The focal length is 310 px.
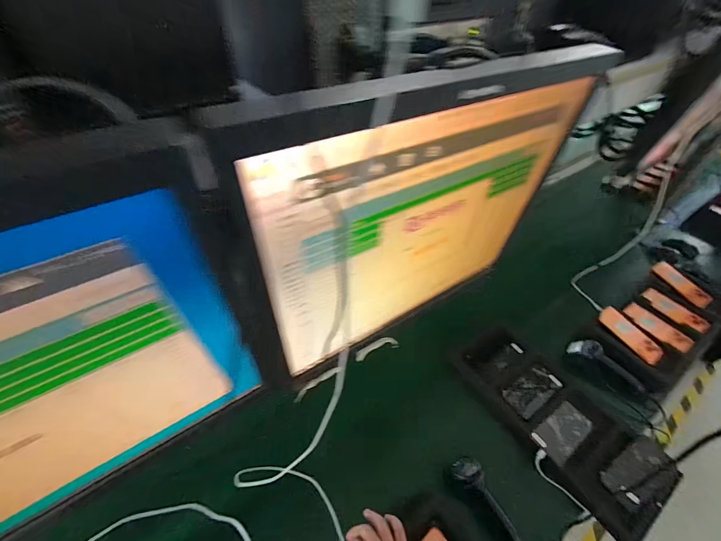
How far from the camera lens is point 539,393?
79.5cm

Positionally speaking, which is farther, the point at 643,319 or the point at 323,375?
the point at 643,319

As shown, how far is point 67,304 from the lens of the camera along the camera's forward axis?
15.2 centimetres

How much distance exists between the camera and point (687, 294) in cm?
98.3

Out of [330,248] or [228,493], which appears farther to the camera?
[228,493]

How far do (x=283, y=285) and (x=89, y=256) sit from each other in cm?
12.4

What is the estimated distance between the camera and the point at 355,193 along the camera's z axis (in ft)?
0.72

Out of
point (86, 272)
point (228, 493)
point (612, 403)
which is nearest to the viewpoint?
point (86, 272)

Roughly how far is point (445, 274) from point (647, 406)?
78.5 centimetres

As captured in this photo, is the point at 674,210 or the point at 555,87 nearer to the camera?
the point at 555,87

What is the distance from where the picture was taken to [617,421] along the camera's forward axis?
0.74 meters

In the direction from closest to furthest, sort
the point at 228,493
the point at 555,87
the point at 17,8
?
the point at 17,8, the point at 555,87, the point at 228,493

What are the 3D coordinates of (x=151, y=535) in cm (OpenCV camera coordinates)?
(-39.9, 50.6, 59.9)

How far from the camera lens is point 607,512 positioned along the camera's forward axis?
2.071ft

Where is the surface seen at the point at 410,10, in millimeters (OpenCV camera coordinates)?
(50, -261, 315)

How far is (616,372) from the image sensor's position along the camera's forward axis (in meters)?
0.83

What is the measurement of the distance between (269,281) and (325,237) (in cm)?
5.4

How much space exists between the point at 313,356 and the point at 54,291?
236 millimetres

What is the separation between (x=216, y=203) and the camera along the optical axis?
17.3cm

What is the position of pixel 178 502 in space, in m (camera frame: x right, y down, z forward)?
(-0.275, 0.350, 0.474)

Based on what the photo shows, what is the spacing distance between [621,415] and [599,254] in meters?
0.41

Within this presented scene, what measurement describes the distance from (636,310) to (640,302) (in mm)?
62

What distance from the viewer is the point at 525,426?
2.400ft
